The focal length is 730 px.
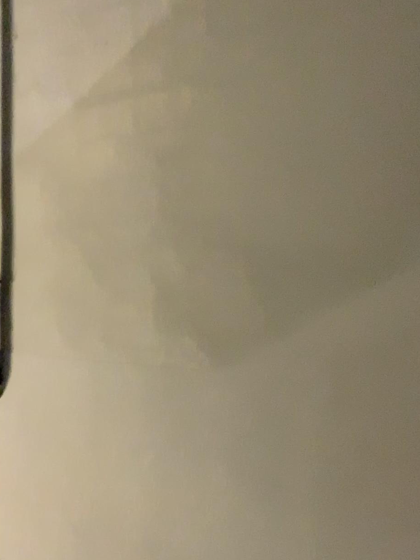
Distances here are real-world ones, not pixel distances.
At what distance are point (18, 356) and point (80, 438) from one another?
2.24ft

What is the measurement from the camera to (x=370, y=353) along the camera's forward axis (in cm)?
217

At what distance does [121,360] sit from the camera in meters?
3.06

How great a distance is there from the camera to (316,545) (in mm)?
2305

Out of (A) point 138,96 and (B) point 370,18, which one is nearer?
(B) point 370,18

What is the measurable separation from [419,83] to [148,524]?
1.95 m

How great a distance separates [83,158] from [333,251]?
146 cm

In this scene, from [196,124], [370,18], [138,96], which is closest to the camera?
[370,18]

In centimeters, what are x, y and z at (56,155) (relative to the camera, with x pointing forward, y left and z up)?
(345, 73, 60)

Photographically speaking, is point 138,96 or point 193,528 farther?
point 138,96

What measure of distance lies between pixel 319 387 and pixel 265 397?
0.77 feet

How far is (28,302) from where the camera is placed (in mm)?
3664

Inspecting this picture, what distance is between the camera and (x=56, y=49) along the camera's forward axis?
343 centimetres

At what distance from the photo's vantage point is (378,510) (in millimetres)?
2146

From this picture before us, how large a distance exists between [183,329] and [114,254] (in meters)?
0.54

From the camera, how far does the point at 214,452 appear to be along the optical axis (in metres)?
2.65

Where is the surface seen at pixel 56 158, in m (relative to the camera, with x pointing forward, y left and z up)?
(3.45, 0.73, 0.58)

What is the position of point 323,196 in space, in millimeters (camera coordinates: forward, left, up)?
(2298, -352, 261)

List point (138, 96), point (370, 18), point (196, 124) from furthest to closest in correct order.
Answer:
point (138, 96), point (196, 124), point (370, 18)

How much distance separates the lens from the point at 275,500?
2434 mm

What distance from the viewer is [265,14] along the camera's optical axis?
244cm

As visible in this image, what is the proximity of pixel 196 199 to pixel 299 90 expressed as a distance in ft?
1.92
